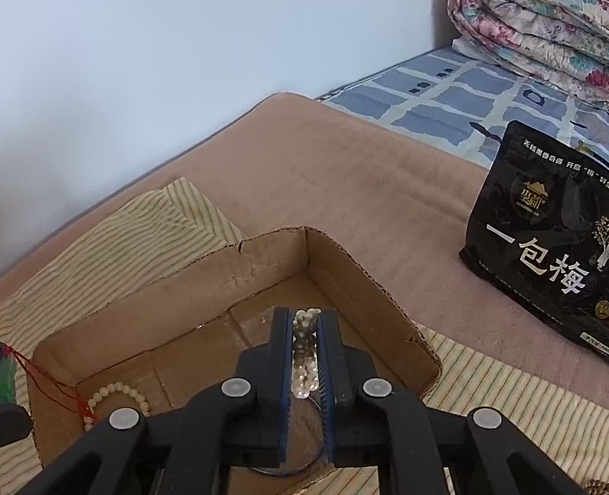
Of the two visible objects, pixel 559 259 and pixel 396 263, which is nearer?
pixel 559 259

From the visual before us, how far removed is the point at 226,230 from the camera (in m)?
0.37

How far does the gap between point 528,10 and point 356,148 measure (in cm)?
72.4

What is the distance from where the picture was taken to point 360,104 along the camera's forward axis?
0.62 m

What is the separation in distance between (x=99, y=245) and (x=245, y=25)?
37.5cm

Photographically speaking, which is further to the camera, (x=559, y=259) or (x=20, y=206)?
(x=20, y=206)

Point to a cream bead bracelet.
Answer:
(114, 394)

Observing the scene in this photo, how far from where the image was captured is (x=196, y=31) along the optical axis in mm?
409

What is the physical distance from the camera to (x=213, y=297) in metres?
0.29

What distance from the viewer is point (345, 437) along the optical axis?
0.07 m

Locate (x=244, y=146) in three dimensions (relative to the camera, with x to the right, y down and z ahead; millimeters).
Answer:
(-84, -142, 490)

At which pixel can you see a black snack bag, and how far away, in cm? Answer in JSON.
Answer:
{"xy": [588, 250], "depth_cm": 23.8}

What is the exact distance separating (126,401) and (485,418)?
0.27 m

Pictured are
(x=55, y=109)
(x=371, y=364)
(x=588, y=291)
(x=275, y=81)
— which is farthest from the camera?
(x=275, y=81)

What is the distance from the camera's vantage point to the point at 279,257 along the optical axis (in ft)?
1.00

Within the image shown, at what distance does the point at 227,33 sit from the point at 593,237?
51.5 centimetres

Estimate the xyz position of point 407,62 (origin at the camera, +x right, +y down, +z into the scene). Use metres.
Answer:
(0.268, -0.469, 0.810)

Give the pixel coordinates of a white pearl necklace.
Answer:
[304, 361]

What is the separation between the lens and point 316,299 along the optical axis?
308mm

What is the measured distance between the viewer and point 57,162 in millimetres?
360

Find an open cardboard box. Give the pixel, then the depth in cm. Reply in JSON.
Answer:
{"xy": [354, 285], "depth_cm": 27.2}
